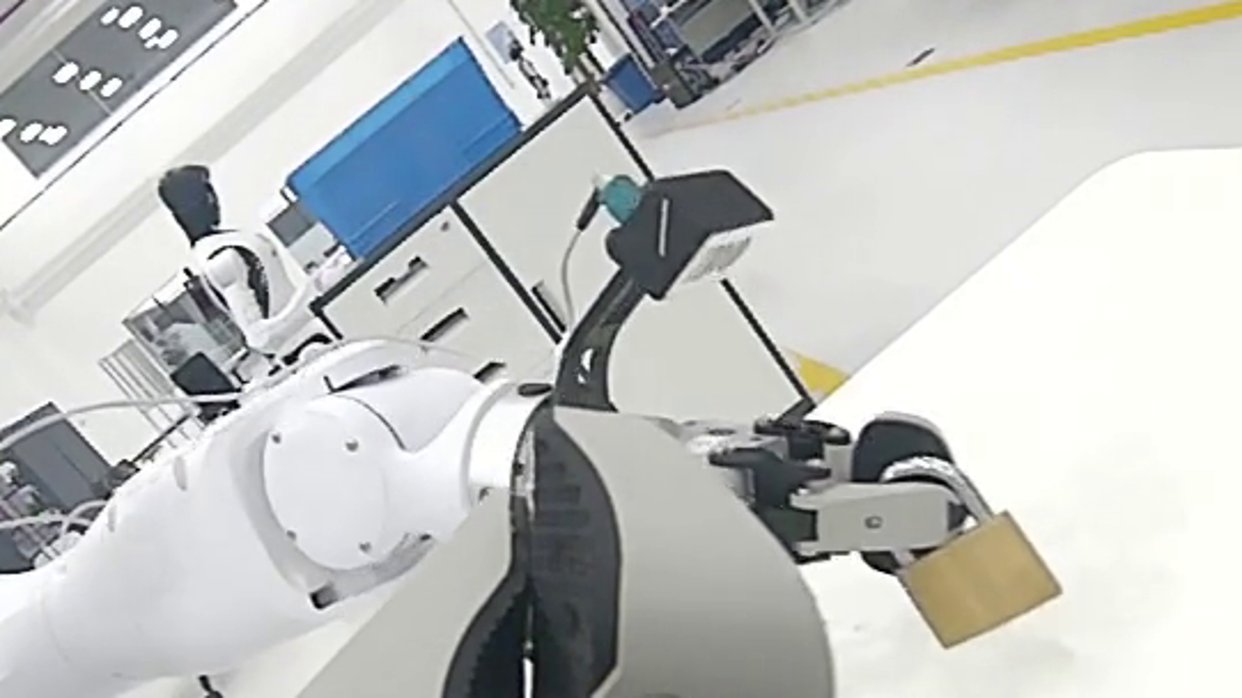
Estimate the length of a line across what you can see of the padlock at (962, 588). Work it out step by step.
True span ≈ 4.2 cm
Endpoints: (920, 610), (1037, 551)
Span in pixels = √((1037 − 920)² + (610 − 551)²) = 131 px
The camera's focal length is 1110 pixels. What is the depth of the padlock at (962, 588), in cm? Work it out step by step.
Distance from the camera = focal length × true span / span in pixels = 1110 × 4.2 / 131 = 35.6 cm
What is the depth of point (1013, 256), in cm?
68.1
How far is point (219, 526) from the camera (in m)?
0.501
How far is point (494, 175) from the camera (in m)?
1.742
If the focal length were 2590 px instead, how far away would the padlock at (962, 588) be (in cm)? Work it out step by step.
Distance from the camera = focal length × true span / span in pixels = 2590 × 4.2 / 131 = 83.0 cm
